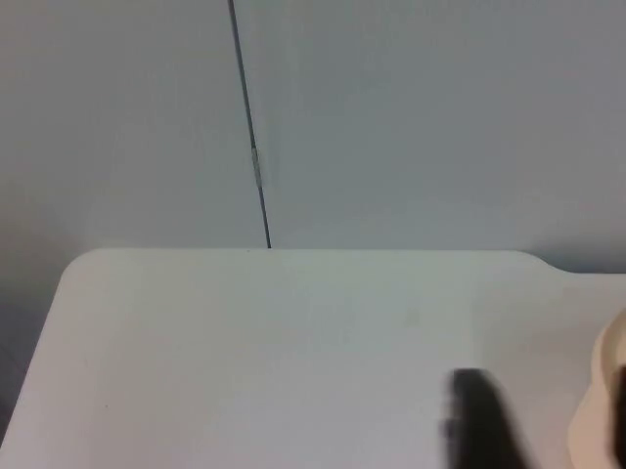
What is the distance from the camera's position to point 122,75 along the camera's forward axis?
48.7cm

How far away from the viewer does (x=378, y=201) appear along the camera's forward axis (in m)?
0.592

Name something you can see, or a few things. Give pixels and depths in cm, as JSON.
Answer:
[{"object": "grey partition wall", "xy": [411, 117], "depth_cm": 51.0}]

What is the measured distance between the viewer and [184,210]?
612 mm

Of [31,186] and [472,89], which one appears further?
[31,186]

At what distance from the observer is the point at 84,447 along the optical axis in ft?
1.696

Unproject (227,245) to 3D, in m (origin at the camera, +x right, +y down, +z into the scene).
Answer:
(-0.098, 0.000, 0.655)

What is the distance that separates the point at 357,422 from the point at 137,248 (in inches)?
12.19

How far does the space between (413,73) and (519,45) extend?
3.17 inches

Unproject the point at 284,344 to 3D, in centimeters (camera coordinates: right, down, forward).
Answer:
(-3.2, 9.6, 57.8)

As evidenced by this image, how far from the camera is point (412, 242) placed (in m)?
0.640

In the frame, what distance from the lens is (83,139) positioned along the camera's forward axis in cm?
54.1

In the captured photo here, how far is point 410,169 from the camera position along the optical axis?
0.558 metres

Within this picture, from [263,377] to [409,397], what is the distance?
134 millimetres

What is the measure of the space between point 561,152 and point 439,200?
117 mm

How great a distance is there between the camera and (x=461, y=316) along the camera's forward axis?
593mm

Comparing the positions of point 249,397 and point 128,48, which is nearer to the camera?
point 128,48

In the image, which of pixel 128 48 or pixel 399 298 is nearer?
pixel 128 48
